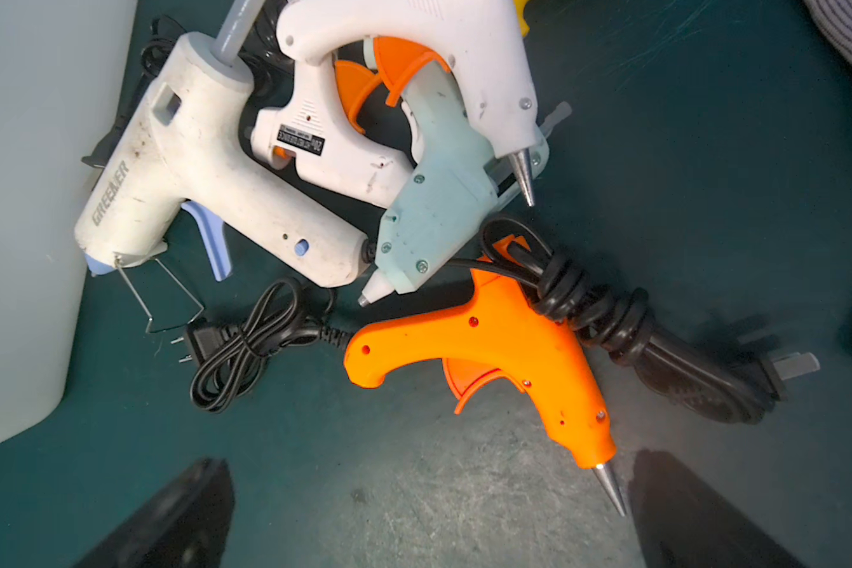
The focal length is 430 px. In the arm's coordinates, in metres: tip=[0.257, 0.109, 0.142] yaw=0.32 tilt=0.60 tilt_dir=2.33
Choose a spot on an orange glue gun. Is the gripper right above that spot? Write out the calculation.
Orange glue gun: at (493, 345)
Going straight down, the gripper lands at: (493, 374)
Error right in the image ≈ 0.001 m
Error up in the image ≈ 0.013 m
Image right, in the arm's axes = (cos(yaw), sin(yaw)) = (cos(0.32), sin(0.32)) = (0.949, 0.315)
Image up, in the arm's axes = (-sin(yaw), cos(yaw)) = (-0.315, 0.949)
Move = error right × image right + error up × image up = 0.001 × (0.949, 0.315) + 0.013 × (-0.315, 0.949) = (-0.003, 0.013) m
Target = tip + move = (0.257, 0.109) + (-0.003, 0.013) = (0.254, 0.122) m
Length of the move = √((-0.003)² + 0.013²) = 0.013 m
Lined up (within 0.02 m)? 0.013 < 0.02, so yes
